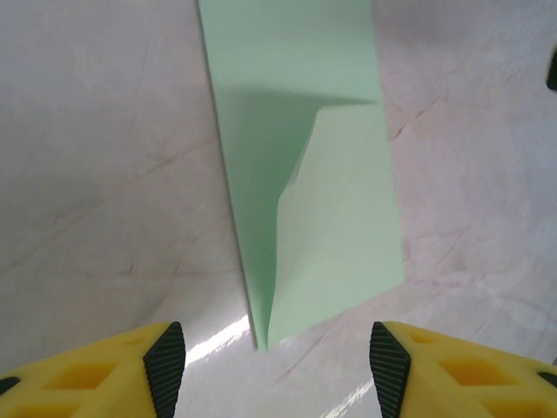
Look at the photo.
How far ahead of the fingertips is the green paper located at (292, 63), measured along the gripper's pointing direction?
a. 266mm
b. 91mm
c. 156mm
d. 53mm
b
